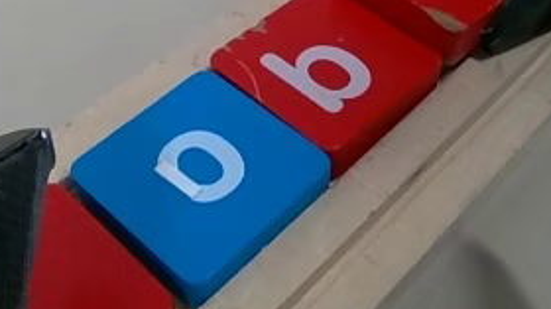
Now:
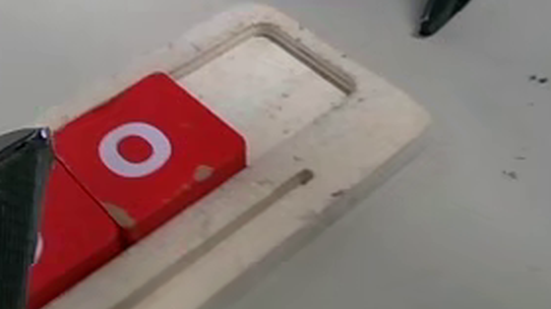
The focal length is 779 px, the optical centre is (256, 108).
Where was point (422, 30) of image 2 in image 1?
moved
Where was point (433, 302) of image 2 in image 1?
out of view
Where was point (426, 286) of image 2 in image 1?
out of view
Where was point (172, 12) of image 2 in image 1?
out of view
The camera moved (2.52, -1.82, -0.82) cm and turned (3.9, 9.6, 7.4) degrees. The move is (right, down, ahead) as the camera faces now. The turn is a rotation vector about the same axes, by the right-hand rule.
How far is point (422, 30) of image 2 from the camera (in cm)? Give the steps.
In image 1: it moved, so can't triangulate
Estimated depth ≈ 19.9 cm
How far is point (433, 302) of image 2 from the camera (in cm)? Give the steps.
In image 1: out of view, so can't triangulate
Estimated depth ≈ 14.5 cm
